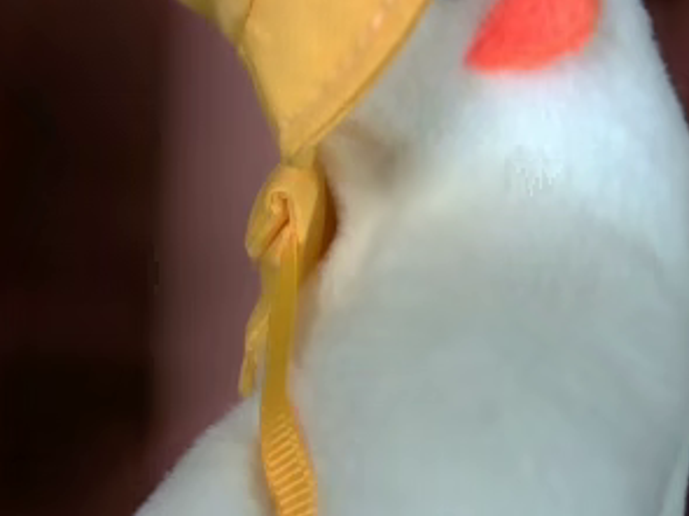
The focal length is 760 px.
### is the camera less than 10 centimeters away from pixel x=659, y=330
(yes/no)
yes

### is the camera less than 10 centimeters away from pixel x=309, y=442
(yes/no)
yes

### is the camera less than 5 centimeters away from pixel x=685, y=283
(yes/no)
no

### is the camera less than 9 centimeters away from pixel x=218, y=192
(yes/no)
no

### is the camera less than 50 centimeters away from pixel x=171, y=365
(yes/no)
yes

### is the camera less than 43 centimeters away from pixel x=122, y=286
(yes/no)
yes

